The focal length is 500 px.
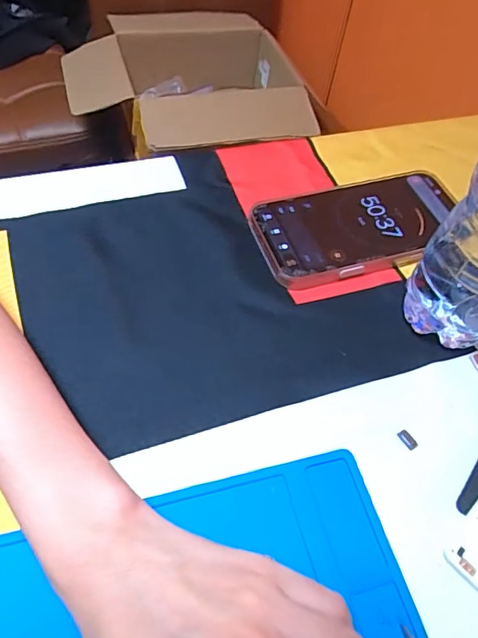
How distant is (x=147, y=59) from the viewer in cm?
96.0

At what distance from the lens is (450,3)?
35.75 inches

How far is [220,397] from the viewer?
0.984 ft

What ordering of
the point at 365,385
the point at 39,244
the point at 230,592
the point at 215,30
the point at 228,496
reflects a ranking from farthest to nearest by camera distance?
1. the point at 215,30
2. the point at 39,244
3. the point at 365,385
4. the point at 228,496
5. the point at 230,592

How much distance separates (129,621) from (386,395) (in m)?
0.189

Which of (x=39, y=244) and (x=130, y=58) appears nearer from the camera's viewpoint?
(x=39, y=244)

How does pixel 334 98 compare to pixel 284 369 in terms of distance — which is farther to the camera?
pixel 334 98

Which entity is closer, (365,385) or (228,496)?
(228,496)

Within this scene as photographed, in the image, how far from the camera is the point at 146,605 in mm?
198

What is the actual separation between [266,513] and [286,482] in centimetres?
1.9

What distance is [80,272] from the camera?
347 millimetres

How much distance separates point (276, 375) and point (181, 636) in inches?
6.15

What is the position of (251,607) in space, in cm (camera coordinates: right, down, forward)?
(0.5, 11.2, 19.5)

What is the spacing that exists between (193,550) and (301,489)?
77 millimetres

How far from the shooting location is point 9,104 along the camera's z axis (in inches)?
38.84

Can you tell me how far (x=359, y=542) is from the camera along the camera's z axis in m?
0.260

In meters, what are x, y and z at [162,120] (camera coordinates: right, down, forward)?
(-0.127, -0.329, 0.834)

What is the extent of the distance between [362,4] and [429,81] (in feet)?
0.687

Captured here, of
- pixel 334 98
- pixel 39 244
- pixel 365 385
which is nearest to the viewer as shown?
pixel 365 385

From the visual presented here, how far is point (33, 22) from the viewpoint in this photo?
107.7 centimetres

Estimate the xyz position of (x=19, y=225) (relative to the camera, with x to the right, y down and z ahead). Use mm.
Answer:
(-161, -68, 368)

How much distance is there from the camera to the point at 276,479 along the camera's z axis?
0.894 ft

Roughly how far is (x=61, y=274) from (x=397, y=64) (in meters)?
0.924
